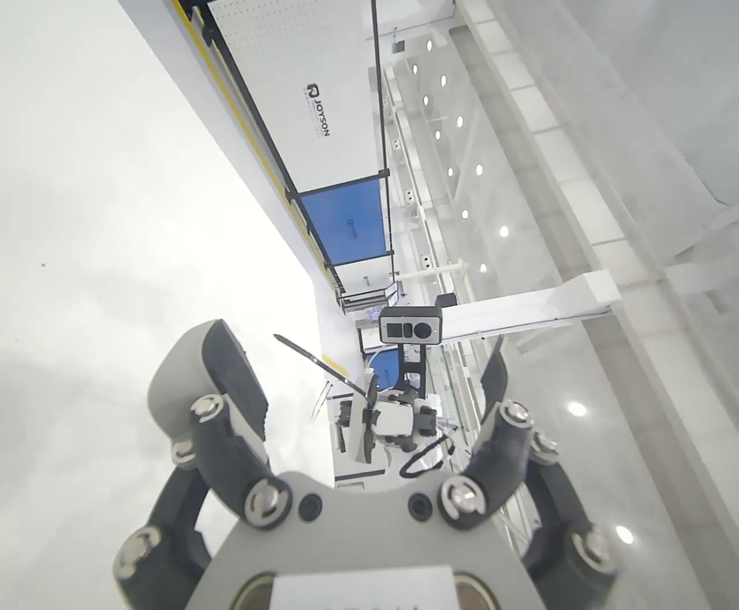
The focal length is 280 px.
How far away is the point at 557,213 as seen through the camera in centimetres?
410.0

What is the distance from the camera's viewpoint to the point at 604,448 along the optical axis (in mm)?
3443

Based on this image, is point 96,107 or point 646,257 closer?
point 96,107

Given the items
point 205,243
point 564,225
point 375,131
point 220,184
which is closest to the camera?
point 205,243

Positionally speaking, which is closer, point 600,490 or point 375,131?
point 375,131

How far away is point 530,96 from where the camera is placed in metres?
4.031

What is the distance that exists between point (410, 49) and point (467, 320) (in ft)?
20.676

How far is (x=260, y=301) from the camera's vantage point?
1.484 feet

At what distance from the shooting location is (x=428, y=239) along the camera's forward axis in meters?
5.952

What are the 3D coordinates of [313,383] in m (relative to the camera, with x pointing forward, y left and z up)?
(0.657, 0.136, -0.155)

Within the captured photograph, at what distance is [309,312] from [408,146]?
7.003 metres

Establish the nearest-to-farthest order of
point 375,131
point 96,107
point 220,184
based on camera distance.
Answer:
point 96,107
point 220,184
point 375,131

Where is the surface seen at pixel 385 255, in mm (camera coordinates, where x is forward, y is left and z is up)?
(3361, -246, 868)

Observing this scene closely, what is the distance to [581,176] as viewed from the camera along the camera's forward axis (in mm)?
3725

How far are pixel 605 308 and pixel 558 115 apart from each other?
2.997 metres

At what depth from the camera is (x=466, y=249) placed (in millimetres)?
5835

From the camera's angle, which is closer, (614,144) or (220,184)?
(220,184)

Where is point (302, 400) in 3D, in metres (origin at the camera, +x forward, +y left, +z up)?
(0.565, 0.140, -0.170)

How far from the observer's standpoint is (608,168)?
3.399 metres

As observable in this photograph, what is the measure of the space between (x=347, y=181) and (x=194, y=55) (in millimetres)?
1274

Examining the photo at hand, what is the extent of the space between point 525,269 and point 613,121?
2.122 metres

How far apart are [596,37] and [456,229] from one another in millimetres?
3296

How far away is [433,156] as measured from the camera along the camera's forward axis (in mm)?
6152
